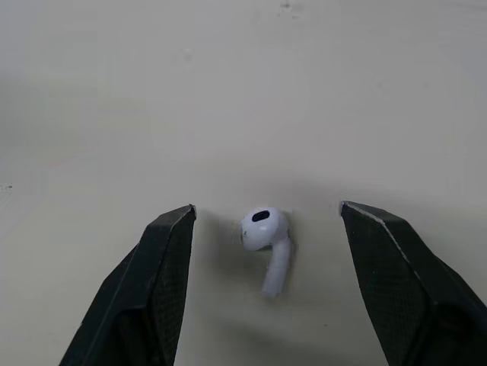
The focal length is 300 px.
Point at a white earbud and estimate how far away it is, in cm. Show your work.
Location: (264, 228)
Opposite edges: (261, 208), (275, 295)
Size in the image = √((275 − 261)² + (295 − 208)²) = 88 px
Real size ≈ 2.9 cm
Distance = focal length × real size ÷ size in the image = 300 × 2.9 ÷ 88 = 9.9 cm
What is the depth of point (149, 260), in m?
0.07
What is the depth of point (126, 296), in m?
0.06
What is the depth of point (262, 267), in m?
0.10
